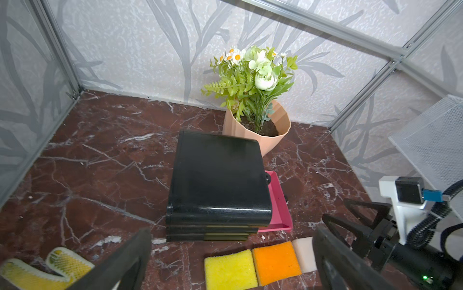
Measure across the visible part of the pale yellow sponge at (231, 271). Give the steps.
Physical size ~ 11.5 cm
Edge pixels: (205, 277), (254, 267)
Size in the image = sqrt((254 - 205)**2 + (277 - 267)**2) = 50 px
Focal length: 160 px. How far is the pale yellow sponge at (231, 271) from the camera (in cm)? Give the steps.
Distance from the camera = focal length * physical size / size in the image = 160 * 11.5 / 50 = 36.8 cm
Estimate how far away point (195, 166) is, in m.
0.309
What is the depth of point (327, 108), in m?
0.847
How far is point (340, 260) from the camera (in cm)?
7.0
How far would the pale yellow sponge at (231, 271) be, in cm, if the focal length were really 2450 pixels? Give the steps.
Distance from the camera = focal length * physical size / size in the image = 2450 * 11.5 / 50 = 563.5 cm
